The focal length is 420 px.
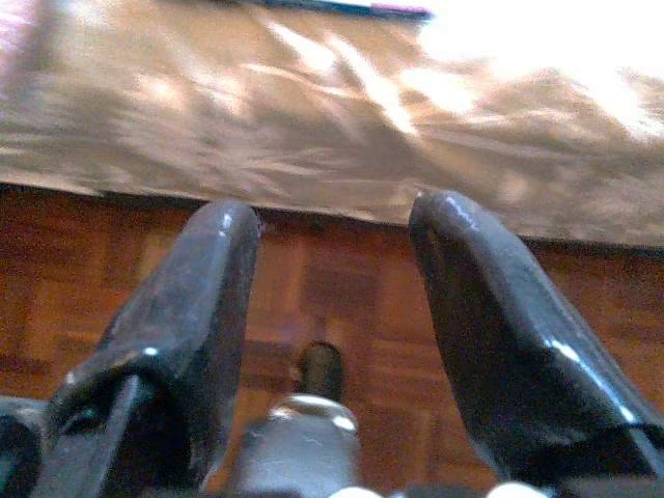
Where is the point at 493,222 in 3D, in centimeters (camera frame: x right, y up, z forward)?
(3.0, 0.4, 7.6)

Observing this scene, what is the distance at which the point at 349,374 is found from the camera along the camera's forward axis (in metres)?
0.69

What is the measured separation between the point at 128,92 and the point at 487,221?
331 millimetres

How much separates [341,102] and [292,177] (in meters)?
0.14

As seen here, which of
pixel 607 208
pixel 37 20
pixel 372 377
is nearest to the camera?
pixel 37 20

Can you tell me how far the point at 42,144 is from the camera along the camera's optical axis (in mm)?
411

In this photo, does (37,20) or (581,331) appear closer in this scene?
(581,331)

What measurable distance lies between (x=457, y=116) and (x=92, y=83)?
0.925 ft

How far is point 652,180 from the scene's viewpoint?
38.5 cm

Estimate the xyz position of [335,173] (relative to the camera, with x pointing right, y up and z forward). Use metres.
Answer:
(0.006, 0.070, 0.419)

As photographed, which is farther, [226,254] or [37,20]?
[37,20]

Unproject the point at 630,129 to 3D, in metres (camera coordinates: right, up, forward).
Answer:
(0.237, 0.091, 0.326)

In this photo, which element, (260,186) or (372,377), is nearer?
(260,186)

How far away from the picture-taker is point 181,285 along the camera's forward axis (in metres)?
0.06

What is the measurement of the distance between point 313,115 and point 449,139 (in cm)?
11.2

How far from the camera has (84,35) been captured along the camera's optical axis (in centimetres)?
29.8

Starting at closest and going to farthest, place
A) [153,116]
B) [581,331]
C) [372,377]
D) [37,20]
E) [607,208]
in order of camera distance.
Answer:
[581,331] < [37,20] < [153,116] < [607,208] < [372,377]

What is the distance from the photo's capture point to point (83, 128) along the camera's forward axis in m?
0.37

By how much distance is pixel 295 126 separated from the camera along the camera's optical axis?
347 millimetres

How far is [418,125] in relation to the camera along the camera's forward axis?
0.33 meters

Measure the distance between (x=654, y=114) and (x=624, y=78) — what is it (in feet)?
0.13

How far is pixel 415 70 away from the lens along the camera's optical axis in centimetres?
30.6

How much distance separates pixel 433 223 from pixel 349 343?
636mm
